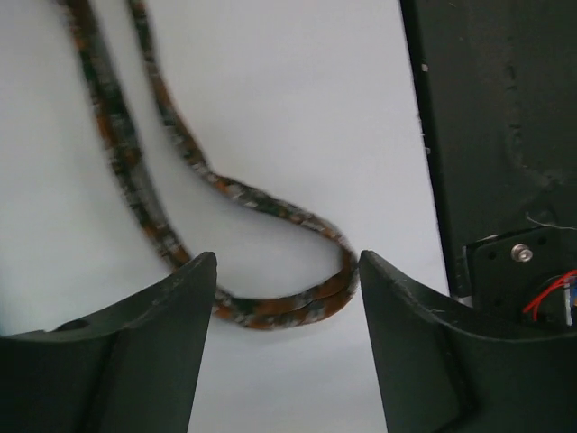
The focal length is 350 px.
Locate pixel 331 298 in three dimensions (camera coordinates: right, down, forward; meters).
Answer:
(0.030, 0.062, 0.262)

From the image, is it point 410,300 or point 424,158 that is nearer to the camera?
point 410,300

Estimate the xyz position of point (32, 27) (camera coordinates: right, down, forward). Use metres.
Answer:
(-0.160, -0.115, 0.224)

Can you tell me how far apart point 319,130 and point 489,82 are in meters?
0.122

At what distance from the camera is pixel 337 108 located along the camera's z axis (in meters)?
0.248

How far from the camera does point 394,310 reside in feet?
0.339

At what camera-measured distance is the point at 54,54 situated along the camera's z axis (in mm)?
227

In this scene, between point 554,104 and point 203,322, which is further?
point 554,104

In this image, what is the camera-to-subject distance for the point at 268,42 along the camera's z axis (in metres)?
0.238

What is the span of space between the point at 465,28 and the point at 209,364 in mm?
303

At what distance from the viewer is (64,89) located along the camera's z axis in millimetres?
231

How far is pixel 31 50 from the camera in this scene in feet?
0.740

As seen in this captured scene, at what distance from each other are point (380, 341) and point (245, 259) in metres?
0.156

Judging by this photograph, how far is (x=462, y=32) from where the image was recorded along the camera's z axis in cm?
24.2

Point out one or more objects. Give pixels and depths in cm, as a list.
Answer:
- black base rail [487,135]: 25.5 cm

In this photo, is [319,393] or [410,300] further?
[319,393]

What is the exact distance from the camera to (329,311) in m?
0.261

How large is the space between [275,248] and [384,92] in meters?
0.134
